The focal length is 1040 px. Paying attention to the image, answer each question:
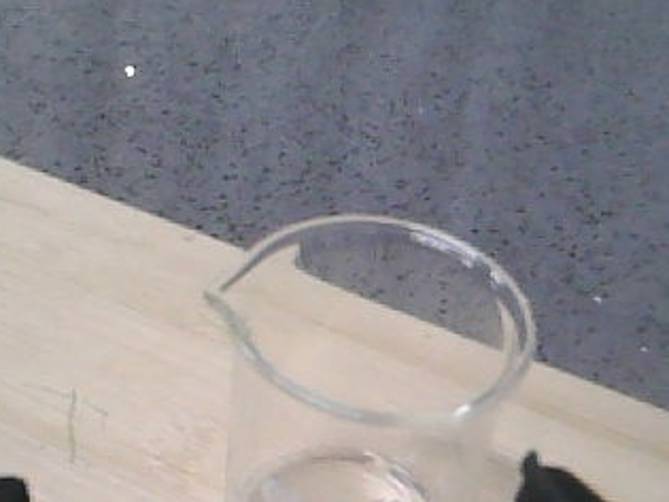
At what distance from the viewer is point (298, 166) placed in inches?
13.38

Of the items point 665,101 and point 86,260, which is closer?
point 86,260

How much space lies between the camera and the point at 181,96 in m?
0.367

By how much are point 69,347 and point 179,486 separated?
0.154 feet

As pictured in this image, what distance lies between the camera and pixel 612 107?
39.8cm

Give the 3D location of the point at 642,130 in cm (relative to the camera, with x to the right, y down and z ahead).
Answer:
(11.1, -4.3, 38.5)

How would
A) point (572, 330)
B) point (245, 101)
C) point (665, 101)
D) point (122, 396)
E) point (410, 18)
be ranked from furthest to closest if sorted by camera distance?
point (410, 18), point (665, 101), point (245, 101), point (572, 330), point (122, 396)

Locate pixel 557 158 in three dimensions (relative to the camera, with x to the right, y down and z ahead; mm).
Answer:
(77, -32, 363)

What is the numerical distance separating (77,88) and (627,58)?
222mm

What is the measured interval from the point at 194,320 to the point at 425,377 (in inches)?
2.27

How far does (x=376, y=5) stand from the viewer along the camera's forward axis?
0.450 meters

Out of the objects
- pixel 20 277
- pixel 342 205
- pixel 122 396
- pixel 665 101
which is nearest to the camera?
pixel 122 396

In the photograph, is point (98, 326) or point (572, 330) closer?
point (98, 326)

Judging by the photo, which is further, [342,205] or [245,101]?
[245,101]

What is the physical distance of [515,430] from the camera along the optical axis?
9.01 inches

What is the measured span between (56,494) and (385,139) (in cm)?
19.5

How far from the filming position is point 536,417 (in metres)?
0.233

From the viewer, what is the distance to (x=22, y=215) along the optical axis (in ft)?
0.884

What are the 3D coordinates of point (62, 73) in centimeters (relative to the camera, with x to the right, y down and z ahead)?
(-9.8, -6.4, 37.1)

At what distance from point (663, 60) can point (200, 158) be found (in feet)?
0.685

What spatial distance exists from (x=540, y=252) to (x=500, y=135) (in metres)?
0.069

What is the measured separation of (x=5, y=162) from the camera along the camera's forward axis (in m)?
0.288

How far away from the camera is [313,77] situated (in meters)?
0.390
